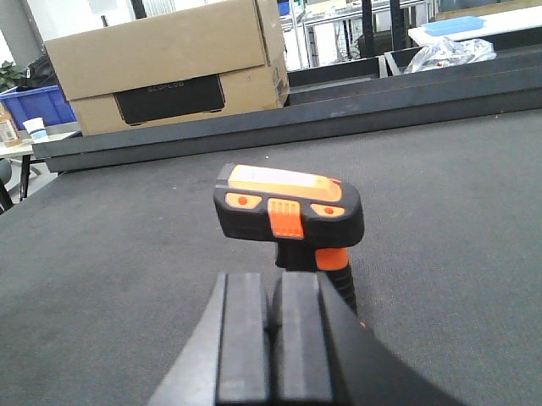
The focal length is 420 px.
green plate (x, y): Can't see any green plate
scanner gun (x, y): (288, 216)
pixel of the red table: No red table in this image
